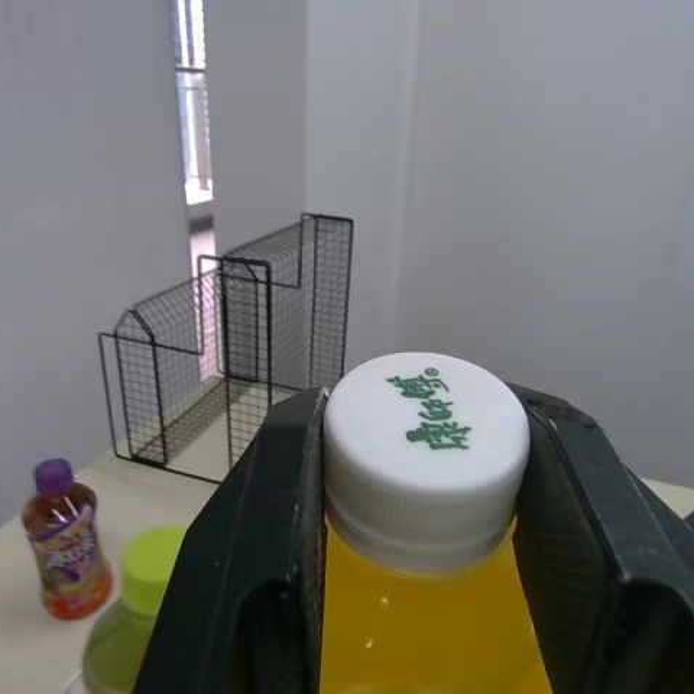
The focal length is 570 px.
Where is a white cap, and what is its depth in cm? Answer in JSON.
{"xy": [425, 433], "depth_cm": 8.2}
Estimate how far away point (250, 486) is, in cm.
6.7
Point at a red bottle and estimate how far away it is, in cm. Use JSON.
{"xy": [60, 516], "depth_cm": 48.8}
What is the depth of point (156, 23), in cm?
87.7
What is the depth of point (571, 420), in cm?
7.9
